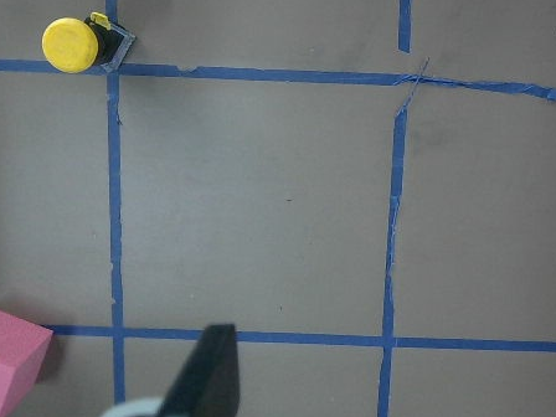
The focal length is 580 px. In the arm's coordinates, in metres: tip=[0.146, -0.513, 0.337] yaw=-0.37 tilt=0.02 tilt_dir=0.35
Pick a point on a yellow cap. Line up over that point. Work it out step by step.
Yellow cap: pixel (70, 44)
Spot straight below the gripper: (377, 159)
Offset right in the image ≈ -0.213 m
Offset up in the image ≈ 0.100 m
Image right, in the arm's axes = (cos(yaw), sin(yaw)) = (cos(-0.37), sin(-0.37)) = (0.932, -0.362)
Image up, in the arm's axes = (-sin(yaw), cos(yaw)) = (0.362, 0.932)
Move = offset right × image right + offset up × image up = -0.213 × (0.932, -0.362) + 0.100 × (0.362, 0.932) = (-0.162, 0.170) m
Target = tip + move = (0.146, -0.513) + (-0.162, 0.170) = (-0.016, -0.343) m
Length of the move = √((-0.162)² + 0.170²) = 0.235 m
Already lined up (within 0.02 m)? 0.235 ≥ 0.02, so no
